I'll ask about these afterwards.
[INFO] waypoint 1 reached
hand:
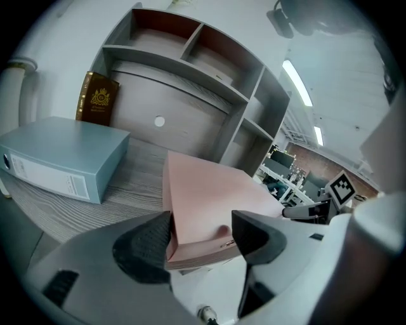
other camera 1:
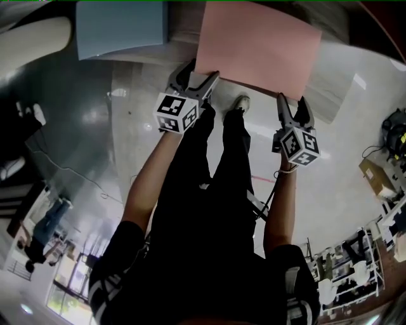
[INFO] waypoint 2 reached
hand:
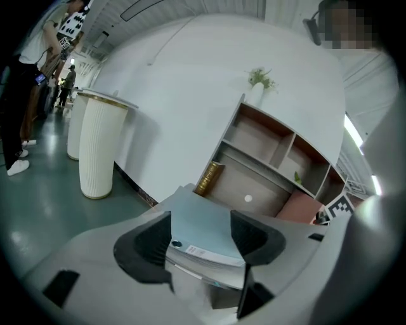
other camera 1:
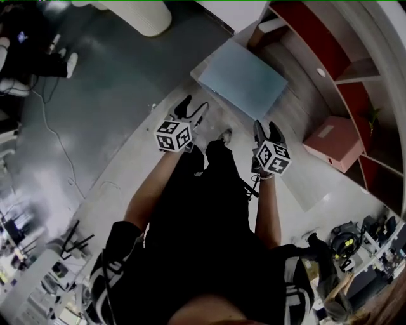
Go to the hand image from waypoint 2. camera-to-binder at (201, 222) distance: 11 inches.
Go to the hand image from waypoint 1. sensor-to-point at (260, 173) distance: 97 inches.
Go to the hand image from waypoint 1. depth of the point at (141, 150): 12 inches.
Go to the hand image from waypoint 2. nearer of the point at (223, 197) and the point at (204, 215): The point at (204, 215).
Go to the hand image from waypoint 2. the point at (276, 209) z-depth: 20 inches.
